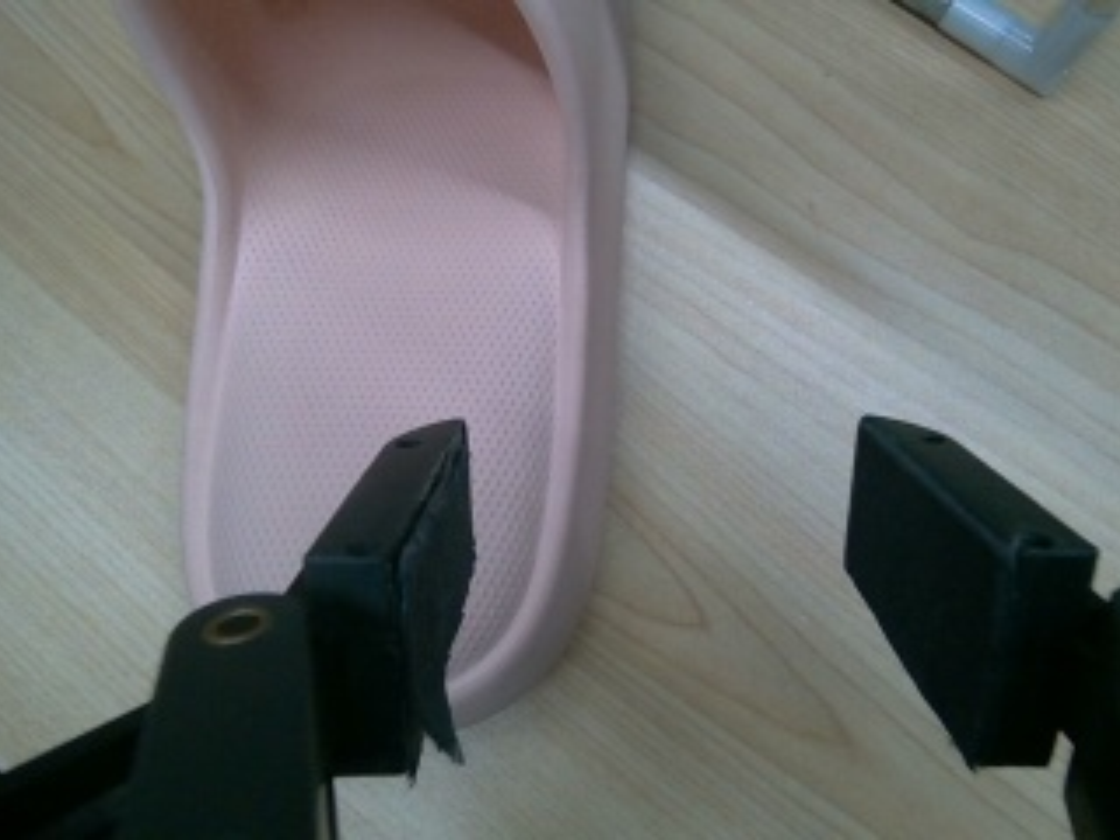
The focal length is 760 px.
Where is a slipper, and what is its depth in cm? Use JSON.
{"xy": [404, 124], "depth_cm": 17.7}
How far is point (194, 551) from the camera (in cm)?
15.0
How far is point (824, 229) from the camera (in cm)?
19.7
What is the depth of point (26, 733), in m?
0.165
